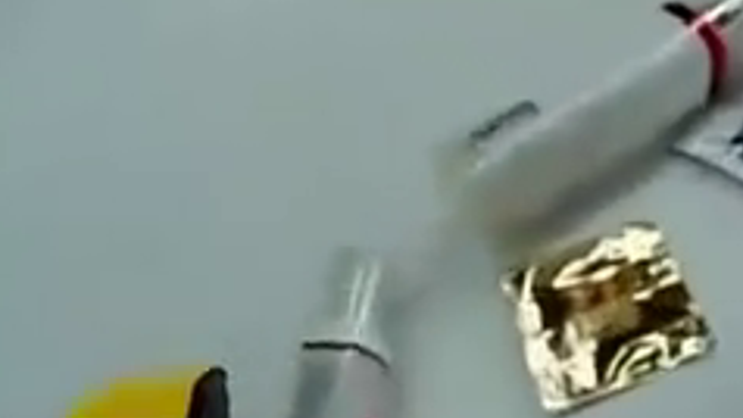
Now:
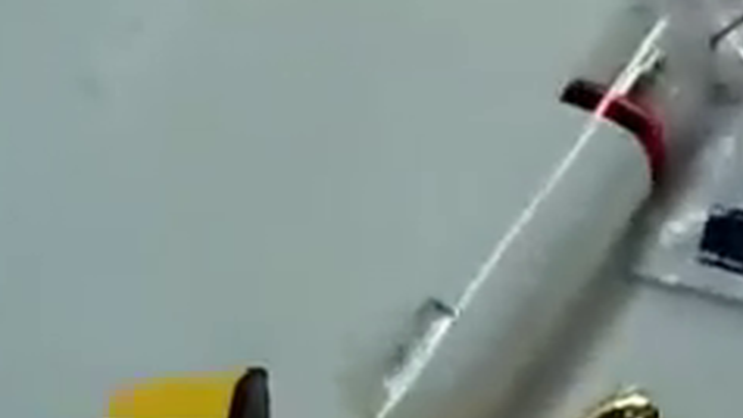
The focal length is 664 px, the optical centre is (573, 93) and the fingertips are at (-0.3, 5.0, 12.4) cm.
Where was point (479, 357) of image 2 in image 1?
[544, 162]
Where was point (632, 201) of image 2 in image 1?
[688, 102]
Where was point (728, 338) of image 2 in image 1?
[735, 209]
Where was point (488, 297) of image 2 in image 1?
[568, 121]
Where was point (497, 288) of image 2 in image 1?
[574, 111]
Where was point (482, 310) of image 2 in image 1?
[560, 128]
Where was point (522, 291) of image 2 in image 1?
[591, 121]
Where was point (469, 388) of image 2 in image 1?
[527, 183]
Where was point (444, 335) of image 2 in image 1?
[527, 135]
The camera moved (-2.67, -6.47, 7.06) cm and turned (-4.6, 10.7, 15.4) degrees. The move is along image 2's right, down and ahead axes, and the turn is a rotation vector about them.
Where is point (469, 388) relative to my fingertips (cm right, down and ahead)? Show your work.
Same point in image 1: (527, 183)
Lens distortion: too large to triangulate
Estimated depth ~ 17.7 cm
Right of the camera ~ -3.0 cm
Down from the camera ~ 8.6 cm
Offset = (right, down, depth) - fingertips = (-3.0, 8.6, 17.7) - (-0.3, 5.0, 12.4) = (-2.7, 3.6, 5.3) cm
Between the fingers? no
